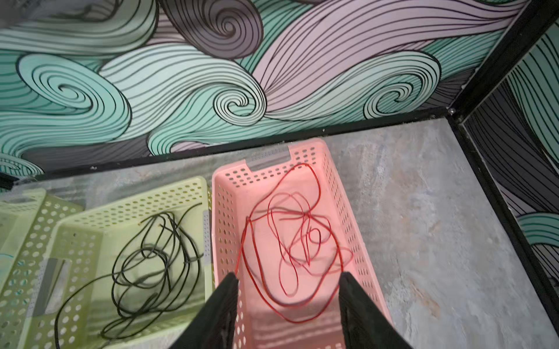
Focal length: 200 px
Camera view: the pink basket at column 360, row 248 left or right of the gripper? Right.
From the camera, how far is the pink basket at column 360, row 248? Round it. About 28 centimeters.
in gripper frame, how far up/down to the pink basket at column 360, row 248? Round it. Down: 12 centimeters.
